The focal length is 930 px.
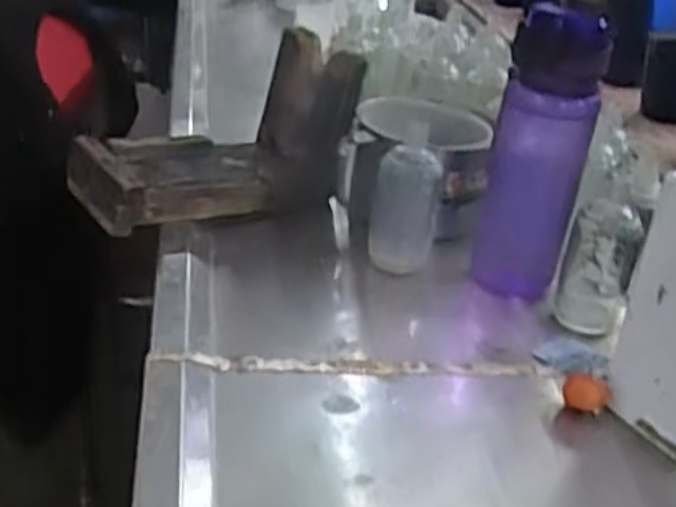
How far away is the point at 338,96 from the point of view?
878 millimetres

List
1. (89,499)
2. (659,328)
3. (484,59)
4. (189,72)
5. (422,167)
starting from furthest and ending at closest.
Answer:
1. (89,499)
2. (189,72)
3. (484,59)
4. (422,167)
5. (659,328)

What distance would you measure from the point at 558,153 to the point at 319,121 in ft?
0.85

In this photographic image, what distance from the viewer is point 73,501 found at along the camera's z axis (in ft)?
4.99

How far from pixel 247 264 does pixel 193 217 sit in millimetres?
70

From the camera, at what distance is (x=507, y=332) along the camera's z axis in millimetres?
759

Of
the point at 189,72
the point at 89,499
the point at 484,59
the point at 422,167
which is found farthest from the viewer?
the point at 89,499

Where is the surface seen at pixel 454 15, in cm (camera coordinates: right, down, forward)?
(15.4, -31.4, 122.6)

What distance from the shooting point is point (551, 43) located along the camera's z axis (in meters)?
0.73

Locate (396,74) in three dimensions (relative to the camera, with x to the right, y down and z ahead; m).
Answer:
(0.072, -0.219, 1.143)

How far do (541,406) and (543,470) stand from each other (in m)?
0.04

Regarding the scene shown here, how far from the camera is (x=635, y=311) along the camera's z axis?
617mm

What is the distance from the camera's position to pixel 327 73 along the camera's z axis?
914 millimetres

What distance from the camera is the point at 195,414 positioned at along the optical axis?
622 mm

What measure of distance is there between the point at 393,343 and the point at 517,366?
119mm

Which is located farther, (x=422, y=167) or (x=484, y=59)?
(x=484, y=59)

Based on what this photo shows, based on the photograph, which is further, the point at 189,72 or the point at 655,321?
the point at 189,72

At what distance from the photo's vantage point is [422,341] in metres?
0.76

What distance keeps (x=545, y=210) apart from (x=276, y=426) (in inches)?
11.66

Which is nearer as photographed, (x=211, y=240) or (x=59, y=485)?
(x=211, y=240)

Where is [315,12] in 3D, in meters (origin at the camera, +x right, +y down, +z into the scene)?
(-0.037, -0.398, 1.539)

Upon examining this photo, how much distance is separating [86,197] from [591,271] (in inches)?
17.00

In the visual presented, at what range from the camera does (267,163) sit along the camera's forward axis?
2.991 feet
